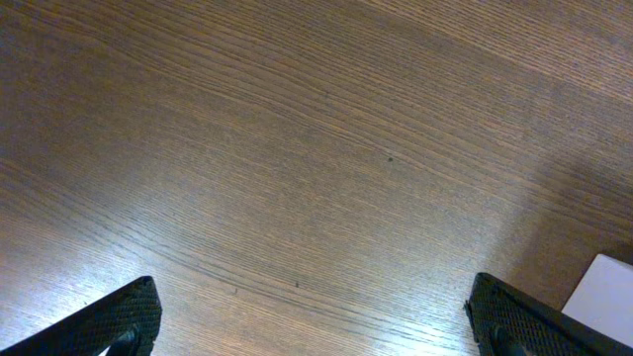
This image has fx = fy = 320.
Query: Let me know the depth of pixel (438, 312). Tell me briefly.
Result: About 29.6 cm from the camera.
Query: farther from camera: pixel (487, 47) or pixel (554, 286)? Tell me briefly.
Result: Pixel (554, 286) is further away.
Query: From this vantage point, how far off is pixel (317, 221)? Tell me briefly.
Result: It's about 28.4 cm away.
Query: How far away does pixel (359, 47) sit from the point where this was shot? Tell me briefly.
Result: Around 25.3 cm.
Query: What is the depth value of pixel (209, 140)? Tell me briefly.
Result: Around 27.4 cm.
Query: Estimate depth: pixel (491, 104). Tell me briefly.
Result: Looks like 25.7 cm.
Query: In the actual world, pixel (487, 47) is how far from pixel (317, 221)? Tell me briefly.
Result: That's roughly 19.5 cm.
